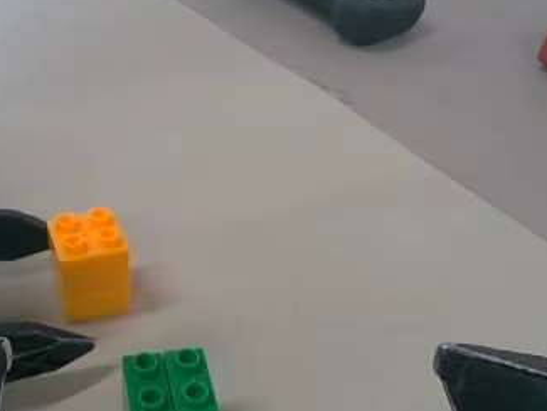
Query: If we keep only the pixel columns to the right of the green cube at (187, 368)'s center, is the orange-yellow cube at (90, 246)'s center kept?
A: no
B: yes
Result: A: no
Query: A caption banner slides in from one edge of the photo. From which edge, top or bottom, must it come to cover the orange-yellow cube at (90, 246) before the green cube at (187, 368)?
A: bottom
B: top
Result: B: top
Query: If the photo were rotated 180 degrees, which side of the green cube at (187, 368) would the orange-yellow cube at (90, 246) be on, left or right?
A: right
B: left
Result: A: right
